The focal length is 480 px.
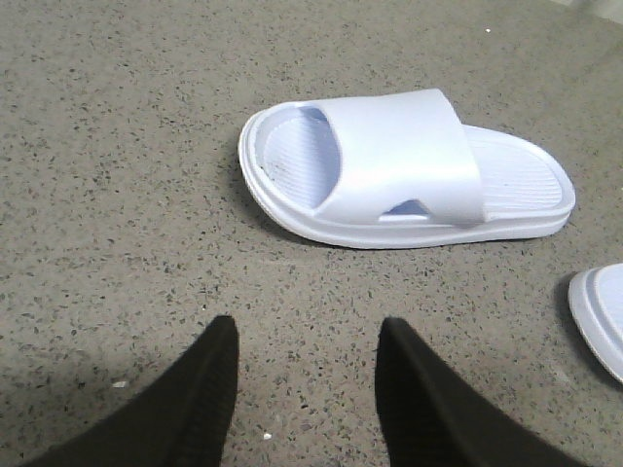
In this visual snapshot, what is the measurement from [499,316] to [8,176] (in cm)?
27.1

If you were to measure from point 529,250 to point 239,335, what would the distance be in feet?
0.699

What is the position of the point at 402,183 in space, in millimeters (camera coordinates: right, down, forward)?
(47, -16, 247)

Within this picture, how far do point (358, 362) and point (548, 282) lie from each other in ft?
0.522

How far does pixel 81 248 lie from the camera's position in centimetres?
21.7

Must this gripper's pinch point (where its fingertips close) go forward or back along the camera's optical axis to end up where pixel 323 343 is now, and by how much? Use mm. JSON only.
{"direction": "forward", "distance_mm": 119}

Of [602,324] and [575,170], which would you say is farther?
[575,170]

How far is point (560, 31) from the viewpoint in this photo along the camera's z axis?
55.7cm

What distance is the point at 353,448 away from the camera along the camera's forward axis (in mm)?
214

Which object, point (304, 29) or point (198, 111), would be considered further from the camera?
point (304, 29)

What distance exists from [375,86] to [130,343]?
257 millimetres

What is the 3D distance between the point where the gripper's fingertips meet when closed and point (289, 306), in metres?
0.124

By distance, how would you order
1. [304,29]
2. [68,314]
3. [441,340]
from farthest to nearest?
1. [304,29]
2. [441,340]
3. [68,314]

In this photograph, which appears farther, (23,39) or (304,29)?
(304,29)

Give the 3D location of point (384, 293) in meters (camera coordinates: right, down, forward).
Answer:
(0.040, 0.044, 0.265)

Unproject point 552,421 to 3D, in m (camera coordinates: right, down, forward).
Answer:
(0.129, 0.112, 0.260)

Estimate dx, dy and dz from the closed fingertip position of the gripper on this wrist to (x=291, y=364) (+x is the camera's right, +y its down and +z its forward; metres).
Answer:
(-0.009, 0.037, 0.107)

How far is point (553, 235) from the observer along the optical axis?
1.143 feet

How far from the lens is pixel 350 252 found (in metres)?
0.271

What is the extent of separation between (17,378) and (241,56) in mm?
233

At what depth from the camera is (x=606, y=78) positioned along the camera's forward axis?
21.05 inches

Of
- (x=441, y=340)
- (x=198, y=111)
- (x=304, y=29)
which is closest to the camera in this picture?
(x=441, y=340)

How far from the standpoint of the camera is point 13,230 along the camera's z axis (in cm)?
21.0

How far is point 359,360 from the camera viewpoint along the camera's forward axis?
23.7cm

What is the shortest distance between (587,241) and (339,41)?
24.2 cm

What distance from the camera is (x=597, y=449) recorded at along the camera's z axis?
0.262 meters

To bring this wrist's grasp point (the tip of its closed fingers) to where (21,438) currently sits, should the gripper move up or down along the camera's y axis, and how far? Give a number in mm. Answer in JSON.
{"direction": "down", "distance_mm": 47}
